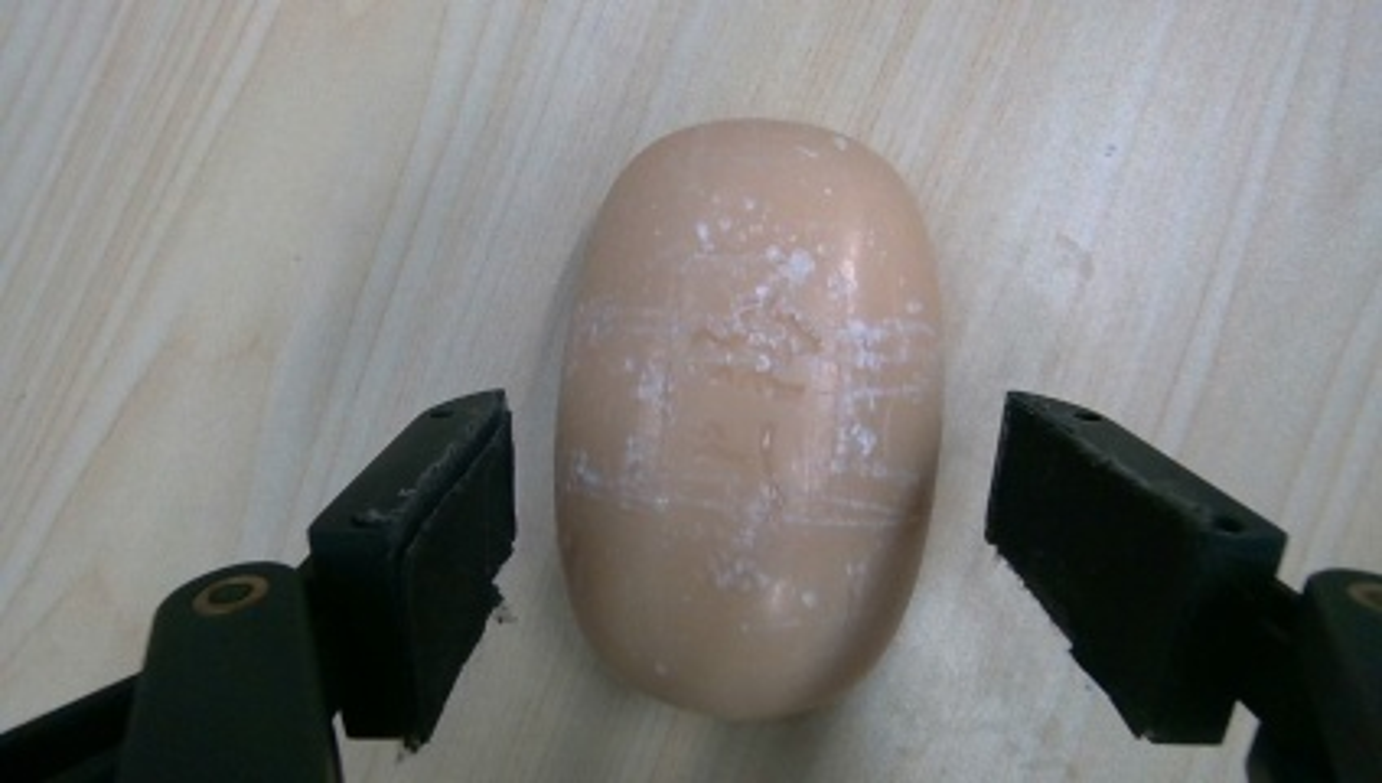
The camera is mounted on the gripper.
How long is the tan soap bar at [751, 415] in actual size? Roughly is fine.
91 millimetres
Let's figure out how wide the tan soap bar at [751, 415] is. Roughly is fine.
56 millimetres
